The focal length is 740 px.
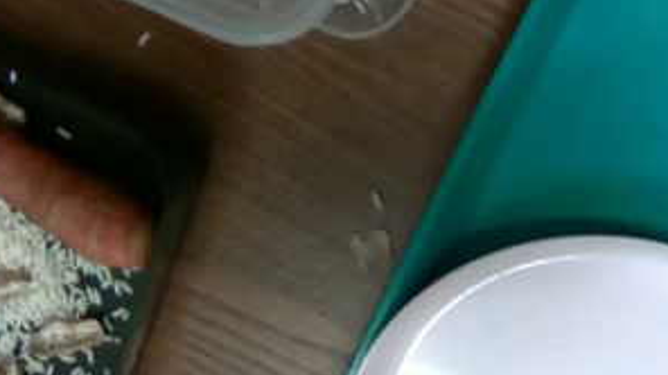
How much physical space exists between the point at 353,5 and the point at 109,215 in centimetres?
11.0

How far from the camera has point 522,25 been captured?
0.759ft

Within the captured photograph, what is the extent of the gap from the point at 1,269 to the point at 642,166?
0.249m

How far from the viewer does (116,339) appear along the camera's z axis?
1.023 feet

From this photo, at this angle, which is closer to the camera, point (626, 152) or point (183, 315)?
point (626, 152)

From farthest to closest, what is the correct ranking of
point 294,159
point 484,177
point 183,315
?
point 183,315, point 294,159, point 484,177

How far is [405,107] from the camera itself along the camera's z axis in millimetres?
262

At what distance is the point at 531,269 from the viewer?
0.257m

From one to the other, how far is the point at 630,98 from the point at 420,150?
76 mm

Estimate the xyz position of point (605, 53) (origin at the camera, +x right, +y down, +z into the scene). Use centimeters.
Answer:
(9.2, -4.6, 23.7)

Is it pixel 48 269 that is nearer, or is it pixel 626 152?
pixel 626 152

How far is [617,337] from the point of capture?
0.258 metres

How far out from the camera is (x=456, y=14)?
0.816 ft

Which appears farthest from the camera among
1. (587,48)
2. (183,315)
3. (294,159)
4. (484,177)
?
(183,315)

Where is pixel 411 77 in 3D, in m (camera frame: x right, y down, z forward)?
(0.028, -0.038, 0.259)

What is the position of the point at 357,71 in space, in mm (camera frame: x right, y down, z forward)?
(9, -41, 264)

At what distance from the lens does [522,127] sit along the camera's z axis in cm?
25.1

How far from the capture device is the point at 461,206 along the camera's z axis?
0.262 meters

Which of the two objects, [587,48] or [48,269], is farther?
[48,269]

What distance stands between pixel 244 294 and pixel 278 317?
0.016 m

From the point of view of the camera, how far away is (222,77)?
0.914 ft

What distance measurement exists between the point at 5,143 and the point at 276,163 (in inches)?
3.73

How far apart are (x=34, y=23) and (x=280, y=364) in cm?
15.7
